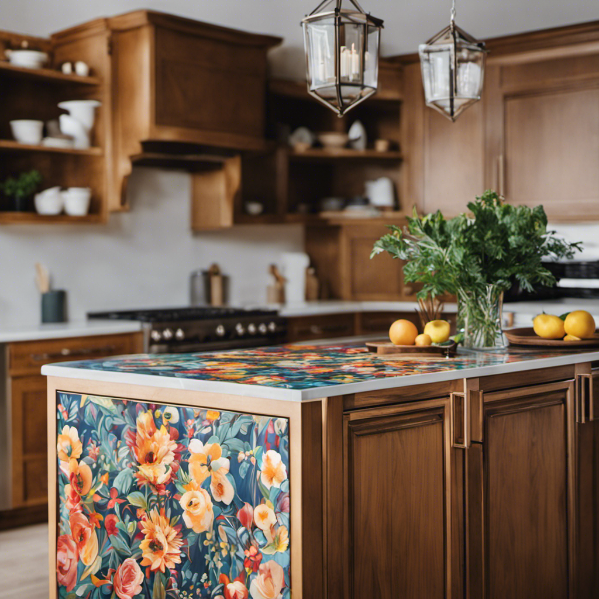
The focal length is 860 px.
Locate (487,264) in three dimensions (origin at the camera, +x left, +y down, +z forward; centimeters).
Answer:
(-59, -11, 266)

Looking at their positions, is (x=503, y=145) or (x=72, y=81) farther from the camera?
(x=503, y=145)

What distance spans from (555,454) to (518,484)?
204 millimetres

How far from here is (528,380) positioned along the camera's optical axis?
2.45 m

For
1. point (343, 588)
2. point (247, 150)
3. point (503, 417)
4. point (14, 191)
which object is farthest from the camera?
point (247, 150)

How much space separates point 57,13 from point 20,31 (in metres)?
0.25

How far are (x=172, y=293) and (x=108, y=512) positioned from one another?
303cm

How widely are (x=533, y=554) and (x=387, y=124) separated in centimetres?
387

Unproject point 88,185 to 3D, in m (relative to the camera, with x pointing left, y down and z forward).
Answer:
(1.12, -0.60, 4.55)

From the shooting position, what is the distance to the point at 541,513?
2514mm

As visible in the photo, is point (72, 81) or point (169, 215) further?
point (169, 215)

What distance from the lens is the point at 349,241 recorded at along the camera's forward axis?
5684 mm

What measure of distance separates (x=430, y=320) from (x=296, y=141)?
298 centimetres

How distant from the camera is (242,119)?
488cm

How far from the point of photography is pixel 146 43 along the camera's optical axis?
4406 millimetres

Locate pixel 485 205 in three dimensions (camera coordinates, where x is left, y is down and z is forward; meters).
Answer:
(-0.59, -0.30, 2.71)

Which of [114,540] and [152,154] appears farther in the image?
[152,154]

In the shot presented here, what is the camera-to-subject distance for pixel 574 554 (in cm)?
263

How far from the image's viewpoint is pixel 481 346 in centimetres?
274

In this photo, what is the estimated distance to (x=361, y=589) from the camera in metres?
1.99

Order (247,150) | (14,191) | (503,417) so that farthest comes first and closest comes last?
1. (247,150)
2. (14,191)
3. (503,417)

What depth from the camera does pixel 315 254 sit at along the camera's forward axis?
5.94m

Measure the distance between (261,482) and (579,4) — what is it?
4147mm
